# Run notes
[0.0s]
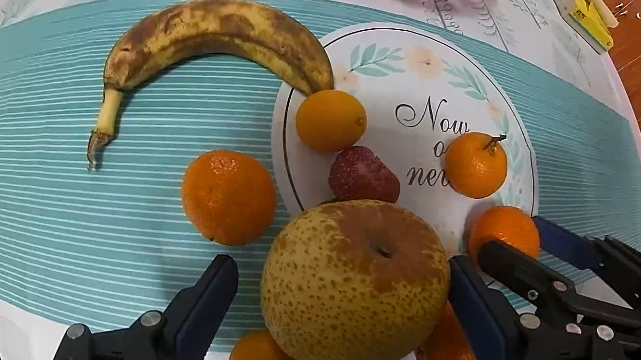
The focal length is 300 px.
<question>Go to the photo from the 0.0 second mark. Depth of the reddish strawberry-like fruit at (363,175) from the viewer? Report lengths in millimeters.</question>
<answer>130</answer>
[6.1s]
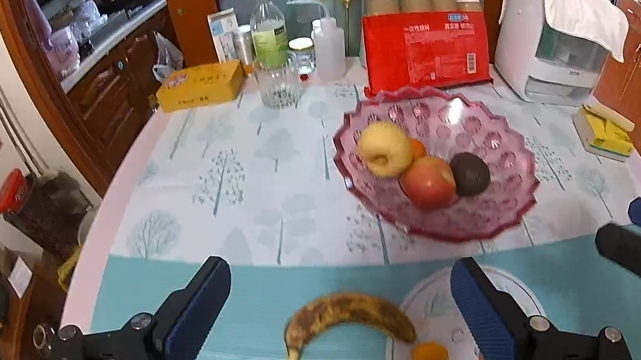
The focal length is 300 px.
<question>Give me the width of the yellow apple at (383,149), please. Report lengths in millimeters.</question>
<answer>73</answer>
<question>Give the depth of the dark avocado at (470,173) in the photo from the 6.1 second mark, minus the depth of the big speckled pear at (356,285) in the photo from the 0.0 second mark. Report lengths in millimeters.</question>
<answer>277</answer>
